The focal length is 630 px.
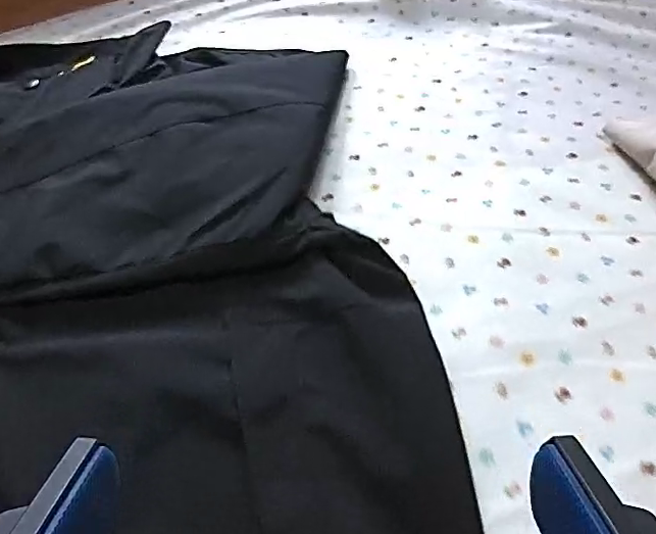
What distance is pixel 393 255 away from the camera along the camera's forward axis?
0.346 meters

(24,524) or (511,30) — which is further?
(511,30)

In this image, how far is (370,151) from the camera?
0.419m

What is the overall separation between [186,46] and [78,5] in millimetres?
243

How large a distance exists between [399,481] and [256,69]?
13.57 inches

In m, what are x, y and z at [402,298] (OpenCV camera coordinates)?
(0.035, 0.015, 0.298)

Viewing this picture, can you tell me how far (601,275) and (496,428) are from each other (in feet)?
0.381

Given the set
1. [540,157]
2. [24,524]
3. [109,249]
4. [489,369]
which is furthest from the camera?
[540,157]

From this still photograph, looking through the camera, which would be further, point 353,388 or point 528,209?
point 528,209

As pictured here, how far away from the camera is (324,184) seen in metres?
0.397

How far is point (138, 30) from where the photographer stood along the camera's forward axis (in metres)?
0.604

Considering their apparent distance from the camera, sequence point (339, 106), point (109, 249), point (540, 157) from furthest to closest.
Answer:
point (339, 106) → point (540, 157) → point (109, 249)

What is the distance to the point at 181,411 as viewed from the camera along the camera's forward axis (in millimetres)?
266

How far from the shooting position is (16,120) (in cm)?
48.8

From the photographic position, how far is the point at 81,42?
59.1cm

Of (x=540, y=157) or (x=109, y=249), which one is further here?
(x=540, y=157)

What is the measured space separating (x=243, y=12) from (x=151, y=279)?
379mm

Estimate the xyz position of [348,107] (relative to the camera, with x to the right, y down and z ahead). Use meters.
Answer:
(0.015, -0.119, 0.459)

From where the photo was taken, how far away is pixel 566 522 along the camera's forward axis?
0.094m

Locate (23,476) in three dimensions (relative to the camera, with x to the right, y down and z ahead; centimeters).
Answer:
(-13.6, 9.3, 24.6)

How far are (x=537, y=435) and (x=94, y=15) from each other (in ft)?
2.132

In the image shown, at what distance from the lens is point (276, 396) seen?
265 millimetres

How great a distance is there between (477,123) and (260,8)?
0.293 metres
